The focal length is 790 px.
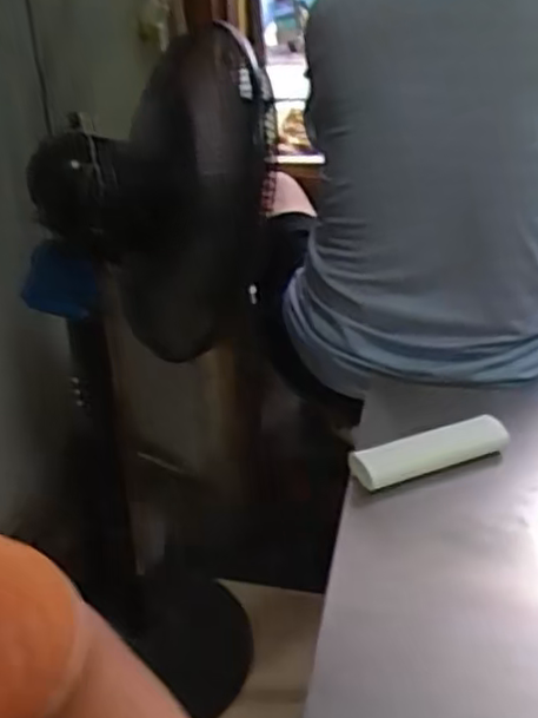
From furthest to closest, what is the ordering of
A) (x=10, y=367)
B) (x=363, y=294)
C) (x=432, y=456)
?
1. (x=10, y=367)
2. (x=363, y=294)
3. (x=432, y=456)

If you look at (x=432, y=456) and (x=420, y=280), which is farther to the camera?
(x=420, y=280)

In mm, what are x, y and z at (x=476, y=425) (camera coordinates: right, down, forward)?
(215, 69, 828)

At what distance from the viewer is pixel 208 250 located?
100.7cm

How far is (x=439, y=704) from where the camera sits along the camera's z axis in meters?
0.571

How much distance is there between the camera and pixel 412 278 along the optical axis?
0.992m

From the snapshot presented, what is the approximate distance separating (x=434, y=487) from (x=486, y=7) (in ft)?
1.746

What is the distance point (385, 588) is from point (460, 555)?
0.277 feet

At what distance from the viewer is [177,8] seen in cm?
153.3

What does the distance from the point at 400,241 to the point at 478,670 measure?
53.9 centimetres

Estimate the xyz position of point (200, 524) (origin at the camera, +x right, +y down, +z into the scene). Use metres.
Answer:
(-0.157, 0.380, 1.800)

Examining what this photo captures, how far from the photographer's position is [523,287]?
37.65 inches

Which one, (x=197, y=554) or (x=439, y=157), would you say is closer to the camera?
(x=439, y=157)

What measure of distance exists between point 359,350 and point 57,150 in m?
0.465

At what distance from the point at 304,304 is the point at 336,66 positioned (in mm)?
310

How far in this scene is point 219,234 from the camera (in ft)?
3.271

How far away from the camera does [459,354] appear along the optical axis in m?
1.032

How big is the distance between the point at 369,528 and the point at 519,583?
0.137 metres

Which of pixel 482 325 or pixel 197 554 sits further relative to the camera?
pixel 197 554

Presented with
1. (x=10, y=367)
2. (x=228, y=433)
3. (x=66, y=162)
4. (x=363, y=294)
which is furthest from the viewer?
(x=228, y=433)

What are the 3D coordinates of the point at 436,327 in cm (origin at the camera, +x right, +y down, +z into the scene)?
(21.2, -3.9, 101.7)

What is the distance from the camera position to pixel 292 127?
175.0 cm

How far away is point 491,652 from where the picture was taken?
0.610 m
